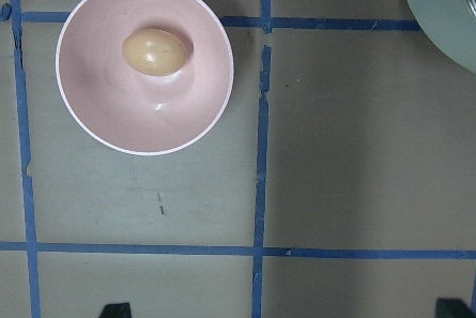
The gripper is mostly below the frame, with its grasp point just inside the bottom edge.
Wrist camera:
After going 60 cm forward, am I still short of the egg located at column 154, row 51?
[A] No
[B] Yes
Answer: A
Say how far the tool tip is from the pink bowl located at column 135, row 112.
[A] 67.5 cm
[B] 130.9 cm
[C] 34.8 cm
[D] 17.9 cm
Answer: C
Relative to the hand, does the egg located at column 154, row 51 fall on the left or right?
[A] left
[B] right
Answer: A
